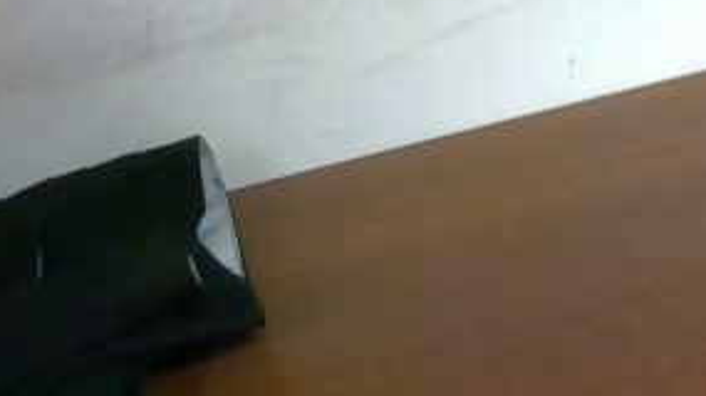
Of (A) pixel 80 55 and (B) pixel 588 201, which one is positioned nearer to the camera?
(B) pixel 588 201

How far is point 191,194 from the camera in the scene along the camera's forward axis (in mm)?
541

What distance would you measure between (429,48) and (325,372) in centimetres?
28.7

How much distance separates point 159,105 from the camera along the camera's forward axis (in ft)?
2.067

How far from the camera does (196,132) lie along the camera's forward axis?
2.101ft

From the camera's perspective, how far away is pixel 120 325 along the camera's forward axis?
0.445 meters

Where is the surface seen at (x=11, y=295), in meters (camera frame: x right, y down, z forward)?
(-0.201, 0.058, 0.492)

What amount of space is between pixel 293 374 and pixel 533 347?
125 mm

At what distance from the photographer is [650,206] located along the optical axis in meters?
0.463

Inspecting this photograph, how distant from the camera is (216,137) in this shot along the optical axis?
2.100ft

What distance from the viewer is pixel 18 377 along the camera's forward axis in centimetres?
43.9

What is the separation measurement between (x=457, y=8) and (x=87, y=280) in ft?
1.039

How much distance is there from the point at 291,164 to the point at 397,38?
0.432 feet

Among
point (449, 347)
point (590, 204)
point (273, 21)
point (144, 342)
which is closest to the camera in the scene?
point (449, 347)

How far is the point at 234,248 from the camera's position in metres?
0.516

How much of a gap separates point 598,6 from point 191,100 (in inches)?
12.33

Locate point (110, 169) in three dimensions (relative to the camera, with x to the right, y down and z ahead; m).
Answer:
(-0.179, -0.021, 0.620)

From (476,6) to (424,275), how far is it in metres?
0.230

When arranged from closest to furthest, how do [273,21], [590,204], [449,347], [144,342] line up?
1. [449,347]
2. [144,342]
3. [590,204]
4. [273,21]

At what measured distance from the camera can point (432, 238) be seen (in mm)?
500

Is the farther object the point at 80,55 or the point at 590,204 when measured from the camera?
the point at 80,55

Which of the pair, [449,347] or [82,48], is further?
[82,48]

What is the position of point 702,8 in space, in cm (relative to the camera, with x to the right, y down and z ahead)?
(26.3, -14.3, 58.8)
